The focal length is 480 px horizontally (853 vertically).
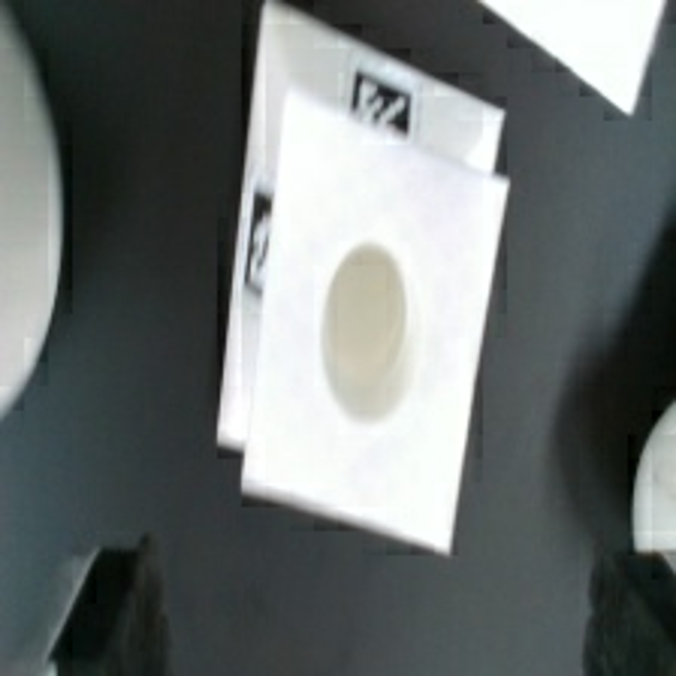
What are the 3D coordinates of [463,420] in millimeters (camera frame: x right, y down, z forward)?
(31, 13, 122)

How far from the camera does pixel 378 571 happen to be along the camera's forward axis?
19.8 centimetres

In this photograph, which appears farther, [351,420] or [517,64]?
[517,64]

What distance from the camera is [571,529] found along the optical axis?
201mm

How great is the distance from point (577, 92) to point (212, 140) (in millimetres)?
137

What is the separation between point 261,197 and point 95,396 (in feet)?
0.264

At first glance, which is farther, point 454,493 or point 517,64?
point 517,64

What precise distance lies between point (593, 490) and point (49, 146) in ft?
0.730

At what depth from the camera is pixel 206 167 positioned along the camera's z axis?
0.176 metres

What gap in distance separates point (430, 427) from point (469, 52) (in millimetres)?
94

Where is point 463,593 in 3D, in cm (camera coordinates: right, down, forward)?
(5.1, 6.2, 20.1)

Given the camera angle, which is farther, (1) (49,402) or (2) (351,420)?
(1) (49,402)

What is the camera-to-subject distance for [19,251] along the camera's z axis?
0.170 metres

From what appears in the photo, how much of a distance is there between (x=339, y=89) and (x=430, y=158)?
0.175ft

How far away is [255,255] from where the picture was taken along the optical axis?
164 millimetres

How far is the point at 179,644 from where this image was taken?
0.640ft

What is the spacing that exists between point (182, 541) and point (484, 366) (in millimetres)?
127

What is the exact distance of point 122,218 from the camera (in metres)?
0.176

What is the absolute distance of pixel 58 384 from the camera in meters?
0.181

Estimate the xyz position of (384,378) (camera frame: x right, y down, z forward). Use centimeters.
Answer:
(1.2, 0.7, 13.7)

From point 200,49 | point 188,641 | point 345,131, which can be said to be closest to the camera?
point 345,131

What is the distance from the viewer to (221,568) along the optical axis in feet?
0.633

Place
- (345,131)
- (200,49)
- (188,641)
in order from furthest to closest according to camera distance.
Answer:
(188,641)
(200,49)
(345,131)
